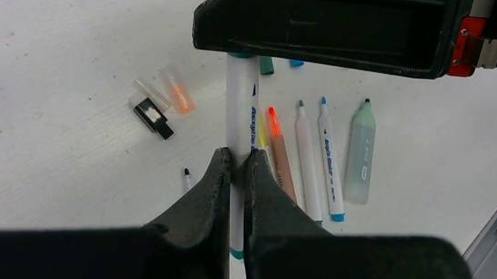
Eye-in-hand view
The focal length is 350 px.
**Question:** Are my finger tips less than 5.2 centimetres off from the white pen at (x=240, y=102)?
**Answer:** Yes

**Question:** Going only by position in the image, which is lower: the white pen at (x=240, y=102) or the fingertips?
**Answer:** The fingertips

